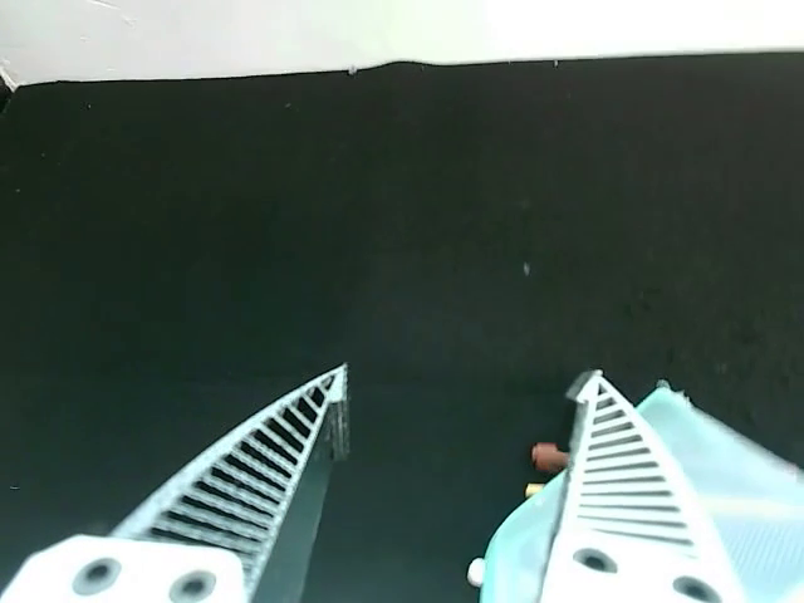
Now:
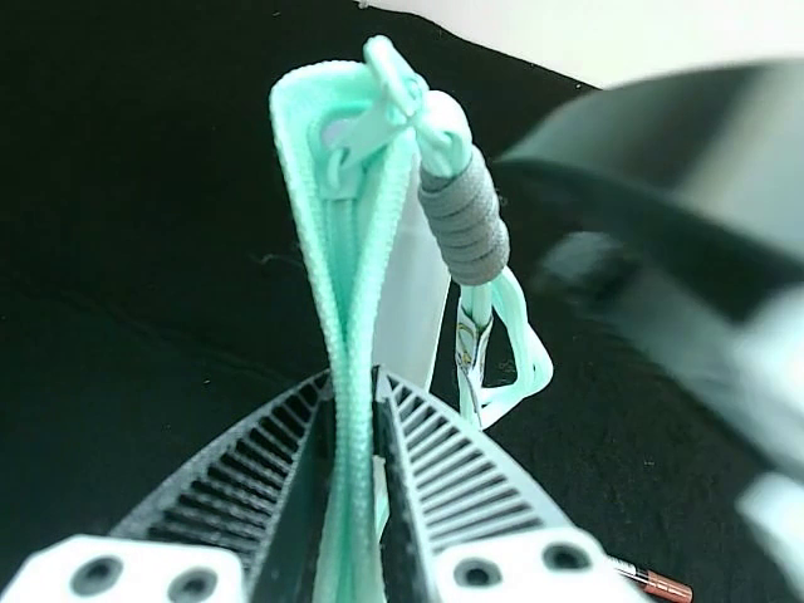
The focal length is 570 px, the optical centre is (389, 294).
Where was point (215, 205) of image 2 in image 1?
[286, 269]
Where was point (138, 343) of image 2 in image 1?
[260, 392]
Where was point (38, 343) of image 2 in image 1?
[189, 413]
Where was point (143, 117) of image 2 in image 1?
[214, 221]
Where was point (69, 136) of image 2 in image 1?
[166, 254]
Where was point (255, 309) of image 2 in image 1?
[340, 339]
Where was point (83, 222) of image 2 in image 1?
[194, 314]
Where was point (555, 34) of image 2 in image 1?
[522, 30]
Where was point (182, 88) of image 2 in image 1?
[235, 189]
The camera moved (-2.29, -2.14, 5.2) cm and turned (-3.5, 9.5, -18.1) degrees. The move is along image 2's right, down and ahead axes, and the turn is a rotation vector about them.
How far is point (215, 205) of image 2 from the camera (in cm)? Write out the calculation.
Same point in image 1: (286, 269)
Lens distortion: small
Corrected for the turn = (286, 269) rotated by (3.5, -9.5, 18.1) degrees = (204, 185)
Disparity in y = 185 - 205 = -20 px
Pixels from centre = 185 - 294 = -109 px
Depth = (focal length * move down - pixels from centre * move ahead) / disparity = (570 * (-2.14) - (-109) * 5.2) / (-20) = (-1219.8 - (-566.8)) / (-20) = -653 / (-20) = 32.6 cm
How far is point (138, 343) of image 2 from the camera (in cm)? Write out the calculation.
Same point in image 1: (260, 392)
Lens distortion: small
Corrected for the turn = (260, 392) rotated by (3.5, -9.5, 18.1) degrees = (138, 299)
Disparity in y = 299 - 343 = -44 px
Pixels from centre = 299 - 294 = 5 px
Depth = (focal length * move down - pixels from centre * move ahead) / disparity = (570 * (-2.14) - 5 * 5.2) / (-44) = (-1219.8 - 26) / (-44) = -1245.8 / (-44) = 28.3 cm
